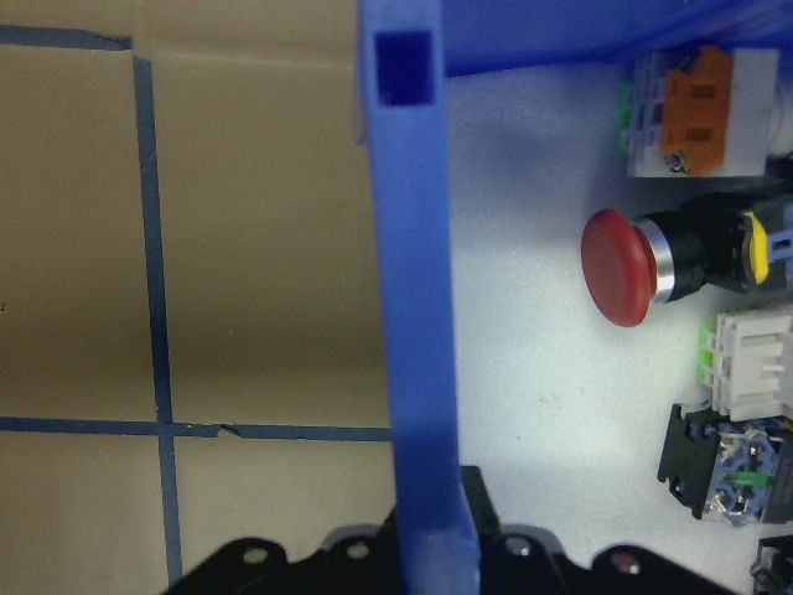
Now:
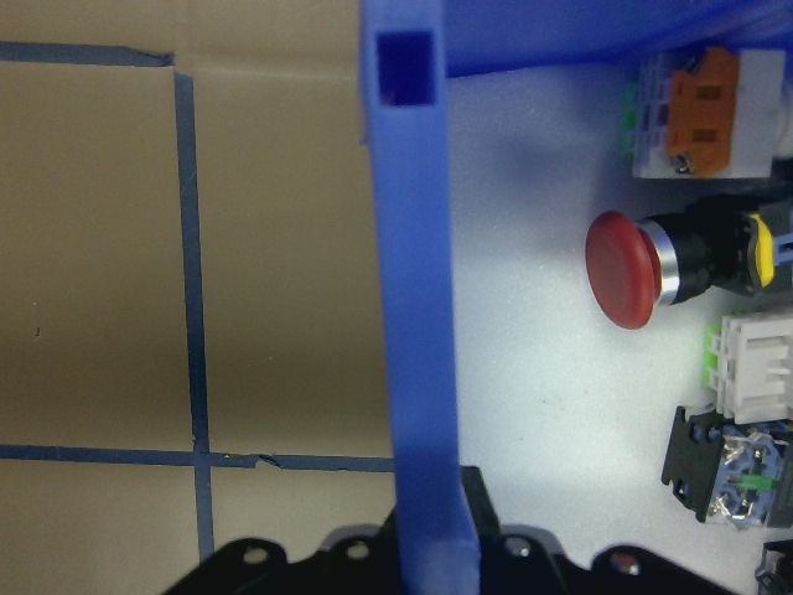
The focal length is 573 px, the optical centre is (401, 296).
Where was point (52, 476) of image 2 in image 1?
[18, 447]
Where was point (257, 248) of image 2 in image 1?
[216, 227]
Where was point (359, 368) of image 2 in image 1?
[316, 342]
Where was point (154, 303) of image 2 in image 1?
[116, 279]
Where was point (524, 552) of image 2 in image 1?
on the gripper
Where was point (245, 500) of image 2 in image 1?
[208, 467]
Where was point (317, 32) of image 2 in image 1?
[273, 20]
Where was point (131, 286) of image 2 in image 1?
[94, 263]
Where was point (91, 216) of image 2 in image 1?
[52, 194]
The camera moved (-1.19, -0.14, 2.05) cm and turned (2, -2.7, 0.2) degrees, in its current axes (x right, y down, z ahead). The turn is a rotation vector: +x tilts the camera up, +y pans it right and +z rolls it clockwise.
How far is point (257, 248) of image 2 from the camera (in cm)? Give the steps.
Same point in image 1: (216, 227)
Lens distortion: small
Without the rotation = (216, 227) rotated by (-2, 2.7, -0.2) degrees = (246, 249)
Parallax in x = 246 - 257 = -11 px
Pixels from centre = 246 - 401 = -155 px
Depth = (focal length * move right - pixels from centre * move ahead) / parallax = (573 * (-1.19) - (-155) * 2.05) / (-11) = (-681.87 - (-317.75)) / (-11) = -364.12 / (-11) = 33.1 cm
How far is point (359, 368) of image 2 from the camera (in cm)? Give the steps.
Same point in image 1: (316, 342)
Lens distortion: small
Without the rotation = (316, 342) rotated by (-2, 2.7, -0.2) degrees = (343, 362)
Parallax in x = 343 - 359 = -16 px
Pixels from centre = 343 - 401 = -58 px
Depth = (focal length * move right - pixels from centre * move ahead) / parallax = (573 * (-1.19) - (-58) * 2.05) / (-16) = (-681.87 - (-118.9)) / (-16) = -562.97 / (-16) = 35.2 cm
